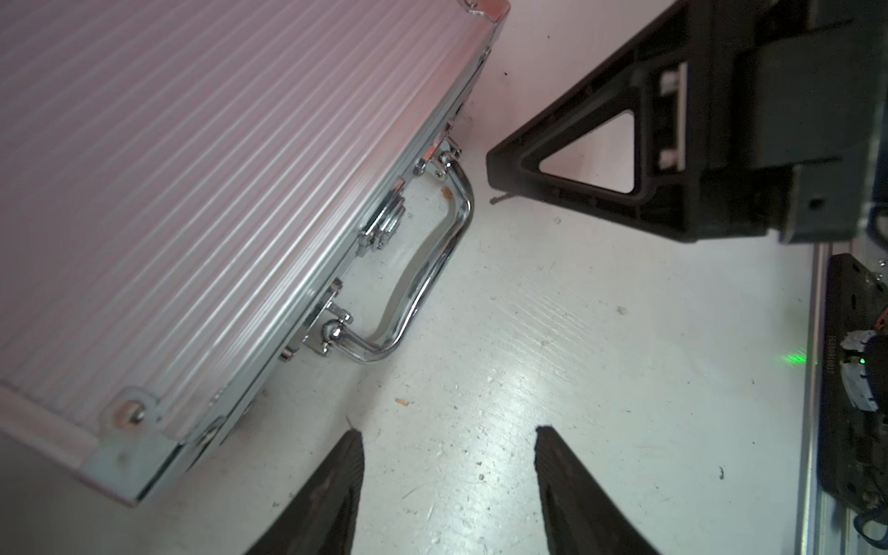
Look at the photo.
<question>Tell me if the ribbed silver case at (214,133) is further right than the fingers.</question>
<answer>no</answer>
